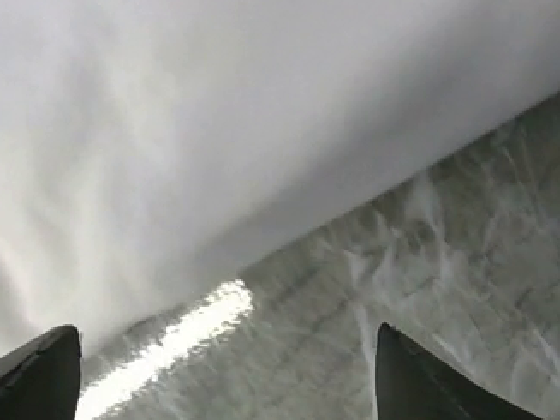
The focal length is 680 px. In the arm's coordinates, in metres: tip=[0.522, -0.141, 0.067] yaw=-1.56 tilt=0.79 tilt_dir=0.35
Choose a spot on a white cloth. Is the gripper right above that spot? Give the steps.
White cloth: pixel (12, 167)
Spot straight below the gripper: (287, 301)
Error right in the picture ≈ -0.071 m
Error up in the picture ≈ 0.039 m
Picture right, in the arm's axes = (cos(yaw), sin(yaw)) = (cos(-1.56), sin(-1.56)) = (0.011, -1.000)
Picture up, in the arm's axes = (-sin(yaw), cos(yaw)) = (1.000, 0.011)
Move = error right * picture right + error up * picture up = -0.071 * (0.011, -1.000) + 0.039 * (1.000, 0.011) = (0.038, 0.071) m
Target = tip + move = (0.522, -0.141) + (0.038, 0.071) = (0.560, -0.070) m
Length of the move = sqrt(0.038^2 + 0.071^2) = 0.081 m
Lined up (within 0.02 m)? 0.081 >= 0.02, so no
